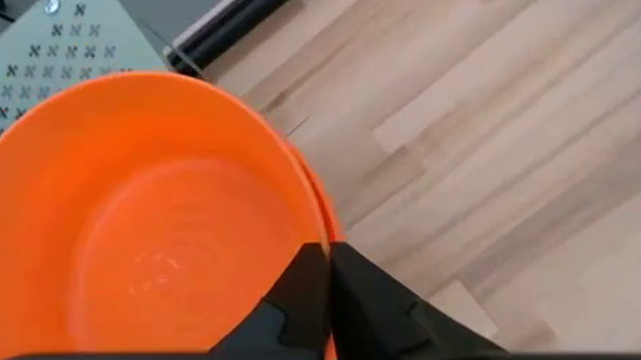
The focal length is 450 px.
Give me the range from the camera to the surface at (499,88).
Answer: Roughly 336 millimeters from the viewpoint.
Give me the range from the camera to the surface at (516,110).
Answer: Roughly 331 millimeters from the viewpoint.
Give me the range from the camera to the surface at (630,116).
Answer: Roughly 318 millimeters from the viewpoint.
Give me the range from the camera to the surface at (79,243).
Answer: Roughly 151 millimeters from the viewpoint.
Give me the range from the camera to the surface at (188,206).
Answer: Roughly 148 millimeters from the viewpoint.
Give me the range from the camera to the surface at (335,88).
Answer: Roughly 357 millimeters from the viewpoint.
